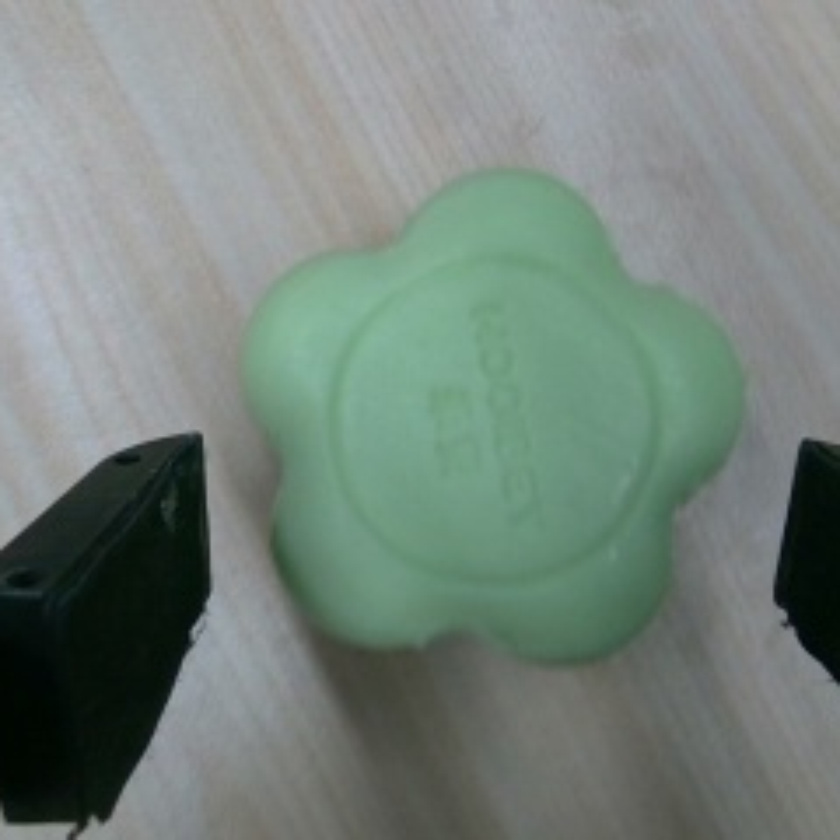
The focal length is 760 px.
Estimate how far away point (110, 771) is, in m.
0.070
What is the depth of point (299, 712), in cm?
12.4
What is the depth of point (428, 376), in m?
0.088
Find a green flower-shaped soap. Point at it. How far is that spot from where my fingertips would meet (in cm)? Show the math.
Where the fingertips would meet: at (478, 478), depth ≈ 11.2 cm
Green flower-shaped soap: at (495, 393), depth ≈ 8.8 cm
Forward = object depth - fingertip depth = 8.8 - 11.2 = -2.4 cm
Right of the fingertips ≈ 0.0 cm
Down from the fingertips ≈ -1.2 cm
Distance = √(forward² + right² + down²) = √((-2.4)² + 0.0² + (-1.2)²) = 2.7 cm
